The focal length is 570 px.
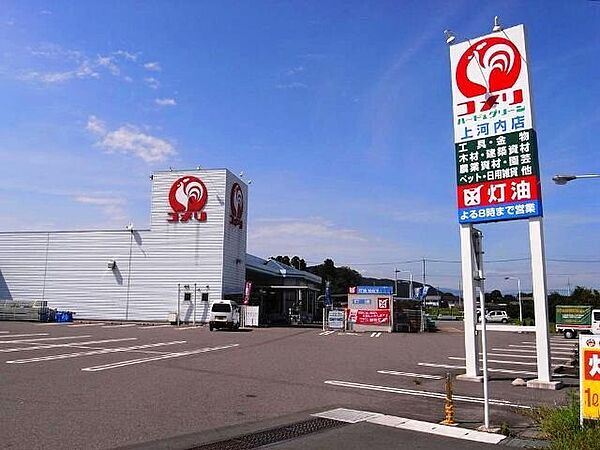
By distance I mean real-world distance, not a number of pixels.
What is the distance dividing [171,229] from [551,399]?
3656 centimetres

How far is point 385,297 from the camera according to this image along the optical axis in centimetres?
4081

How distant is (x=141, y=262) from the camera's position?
147ft

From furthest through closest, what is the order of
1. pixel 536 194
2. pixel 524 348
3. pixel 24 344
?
pixel 524 348 > pixel 24 344 > pixel 536 194

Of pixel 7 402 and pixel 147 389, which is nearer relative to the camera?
pixel 7 402

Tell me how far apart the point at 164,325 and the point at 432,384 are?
1224 inches

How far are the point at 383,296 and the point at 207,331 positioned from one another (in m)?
13.2

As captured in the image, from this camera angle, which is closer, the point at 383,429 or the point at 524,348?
the point at 383,429

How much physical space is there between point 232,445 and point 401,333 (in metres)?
32.8

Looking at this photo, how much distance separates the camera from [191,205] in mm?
44438

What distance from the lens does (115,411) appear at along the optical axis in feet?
29.1

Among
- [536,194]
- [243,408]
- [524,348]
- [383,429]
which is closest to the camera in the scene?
[383,429]

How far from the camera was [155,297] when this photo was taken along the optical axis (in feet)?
145

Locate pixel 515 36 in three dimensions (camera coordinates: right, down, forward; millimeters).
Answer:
(5529, -4836, 14617)

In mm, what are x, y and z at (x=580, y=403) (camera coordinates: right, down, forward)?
(3769, 2399, 7656)

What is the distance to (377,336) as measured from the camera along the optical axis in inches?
1336

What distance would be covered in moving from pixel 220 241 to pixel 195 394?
108ft

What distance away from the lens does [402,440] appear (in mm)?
7422

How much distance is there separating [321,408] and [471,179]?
761 centimetres

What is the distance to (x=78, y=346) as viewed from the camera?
67.3ft

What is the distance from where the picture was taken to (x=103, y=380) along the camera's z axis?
12211 mm

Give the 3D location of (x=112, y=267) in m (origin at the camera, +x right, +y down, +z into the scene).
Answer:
(-14.92, 3.38, 45.34)

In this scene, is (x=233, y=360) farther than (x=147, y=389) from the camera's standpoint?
Yes
